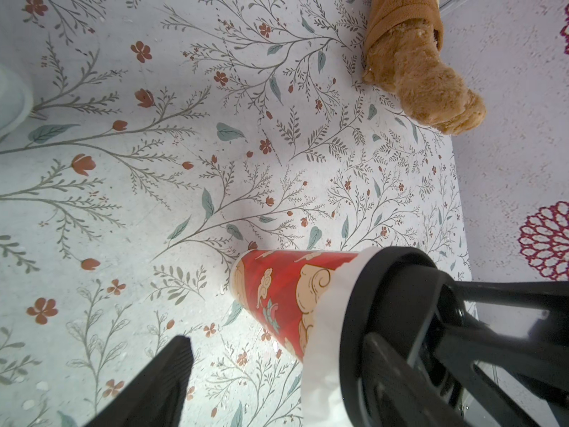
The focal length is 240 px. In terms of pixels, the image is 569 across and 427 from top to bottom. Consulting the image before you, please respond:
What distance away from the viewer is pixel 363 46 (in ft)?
1.181

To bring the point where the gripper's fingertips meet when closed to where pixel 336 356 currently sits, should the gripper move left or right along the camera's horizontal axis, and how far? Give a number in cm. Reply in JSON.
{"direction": "right", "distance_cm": 2.2}

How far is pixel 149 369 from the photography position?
0.237 feet

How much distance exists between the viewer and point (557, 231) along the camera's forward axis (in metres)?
0.496

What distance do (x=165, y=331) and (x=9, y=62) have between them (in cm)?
19.6

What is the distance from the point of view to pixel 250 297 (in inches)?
7.73

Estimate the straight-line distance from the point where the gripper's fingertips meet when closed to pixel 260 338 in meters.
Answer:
0.184

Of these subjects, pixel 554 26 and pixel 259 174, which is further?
pixel 554 26

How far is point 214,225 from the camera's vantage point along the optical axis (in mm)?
236

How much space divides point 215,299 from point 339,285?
162 mm

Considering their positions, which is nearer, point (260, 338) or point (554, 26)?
point (260, 338)

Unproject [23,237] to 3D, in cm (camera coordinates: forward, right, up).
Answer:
(16.7, -18.6, -1.6)

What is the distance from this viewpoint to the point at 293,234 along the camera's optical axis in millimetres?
284

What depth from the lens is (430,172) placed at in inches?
17.55

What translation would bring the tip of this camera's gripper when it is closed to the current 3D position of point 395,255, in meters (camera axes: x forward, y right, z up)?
(0.017, 0.053, 0.031)

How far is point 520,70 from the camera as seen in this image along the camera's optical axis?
0.481 m

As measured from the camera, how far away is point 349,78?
342 mm

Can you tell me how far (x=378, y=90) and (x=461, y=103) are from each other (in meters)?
0.122

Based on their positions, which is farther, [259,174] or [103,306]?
[259,174]

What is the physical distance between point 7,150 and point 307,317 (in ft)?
0.752

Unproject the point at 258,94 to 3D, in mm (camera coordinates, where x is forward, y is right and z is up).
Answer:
(266, -30, 125)

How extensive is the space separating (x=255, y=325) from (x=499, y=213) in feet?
1.998

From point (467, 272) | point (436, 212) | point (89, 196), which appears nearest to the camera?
point (89, 196)

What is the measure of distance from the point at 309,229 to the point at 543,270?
59.2 centimetres

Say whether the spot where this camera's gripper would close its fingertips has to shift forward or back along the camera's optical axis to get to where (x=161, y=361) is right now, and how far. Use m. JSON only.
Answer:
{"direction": "back", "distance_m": 0.020}

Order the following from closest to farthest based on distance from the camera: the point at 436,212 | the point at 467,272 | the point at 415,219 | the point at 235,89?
1. the point at 235,89
2. the point at 415,219
3. the point at 436,212
4. the point at 467,272

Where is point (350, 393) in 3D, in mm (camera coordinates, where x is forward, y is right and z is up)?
(95, 26, -66)
